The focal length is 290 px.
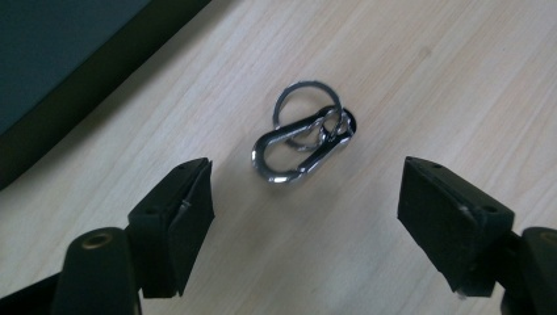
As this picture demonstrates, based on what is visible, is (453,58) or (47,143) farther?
(453,58)

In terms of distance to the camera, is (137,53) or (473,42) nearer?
(137,53)

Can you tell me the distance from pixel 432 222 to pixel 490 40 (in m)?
0.114

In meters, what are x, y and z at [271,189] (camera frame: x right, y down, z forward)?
(-0.003, 0.014, 0.126)

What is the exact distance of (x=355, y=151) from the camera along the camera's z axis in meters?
0.131

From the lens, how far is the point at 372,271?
0.431 ft

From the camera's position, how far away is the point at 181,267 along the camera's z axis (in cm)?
7.2

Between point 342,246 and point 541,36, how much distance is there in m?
0.146

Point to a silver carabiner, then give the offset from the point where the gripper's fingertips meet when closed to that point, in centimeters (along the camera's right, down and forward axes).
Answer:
(298, 150), offset (-0.1, -1.1, 1.4)

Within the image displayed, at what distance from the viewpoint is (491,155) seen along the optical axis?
0.139 m

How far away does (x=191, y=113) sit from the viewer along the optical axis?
0.398 feet

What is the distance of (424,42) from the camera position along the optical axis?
135mm

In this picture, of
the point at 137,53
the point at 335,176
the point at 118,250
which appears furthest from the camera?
the point at 335,176

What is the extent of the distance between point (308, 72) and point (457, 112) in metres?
0.076

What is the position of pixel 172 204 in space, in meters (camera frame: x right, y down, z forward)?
(-0.026, 0.011, 0.070)

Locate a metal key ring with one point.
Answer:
(289, 99)

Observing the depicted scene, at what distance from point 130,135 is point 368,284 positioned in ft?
0.406

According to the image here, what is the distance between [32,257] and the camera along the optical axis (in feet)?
0.371

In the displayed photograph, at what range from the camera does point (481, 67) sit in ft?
0.455

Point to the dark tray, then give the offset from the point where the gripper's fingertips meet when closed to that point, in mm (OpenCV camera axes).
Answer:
[58, 72], offset (-78, -34, -25)
